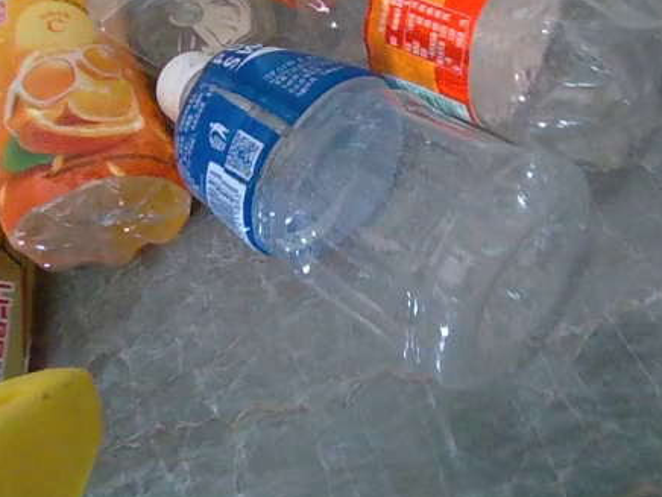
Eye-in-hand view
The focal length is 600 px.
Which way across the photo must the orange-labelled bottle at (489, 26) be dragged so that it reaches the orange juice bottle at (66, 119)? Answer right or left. left
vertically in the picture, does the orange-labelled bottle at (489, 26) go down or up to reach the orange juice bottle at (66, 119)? down
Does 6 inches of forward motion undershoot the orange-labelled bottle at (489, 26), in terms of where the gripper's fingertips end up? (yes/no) No
